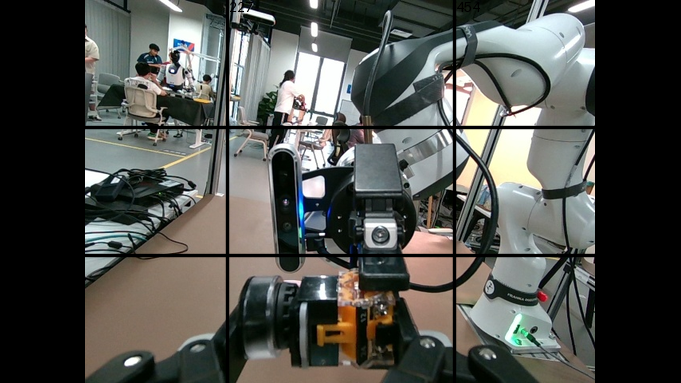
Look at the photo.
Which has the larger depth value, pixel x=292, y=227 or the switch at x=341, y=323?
pixel x=292, y=227
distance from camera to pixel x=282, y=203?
0.229 m
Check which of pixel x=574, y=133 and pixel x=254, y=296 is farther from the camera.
pixel x=574, y=133
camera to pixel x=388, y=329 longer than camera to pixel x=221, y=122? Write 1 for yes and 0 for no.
0
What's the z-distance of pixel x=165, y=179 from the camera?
1.319 m
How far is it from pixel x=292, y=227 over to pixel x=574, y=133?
0.622 m
